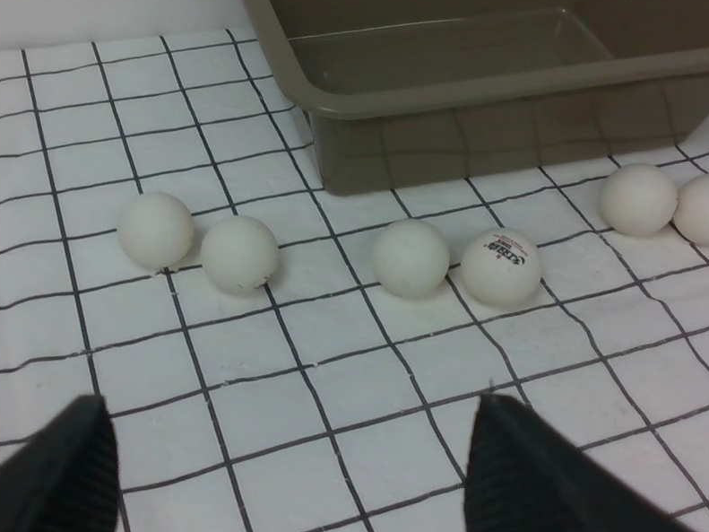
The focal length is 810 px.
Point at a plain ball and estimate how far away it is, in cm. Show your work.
Location: (410, 248)
Opposite edges: (393, 293), (428, 223)
Apparent span = sqrt((428 - 393)^2 + (293 - 223)^2) = 78 px
Real span ≈ 4.0 cm
Depth = focal length * real span / apparent span = 810 * 4.0 / 78 = 41.5 cm
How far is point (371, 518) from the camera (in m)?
0.345
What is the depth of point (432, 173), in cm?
48.2
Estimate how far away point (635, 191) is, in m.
0.456
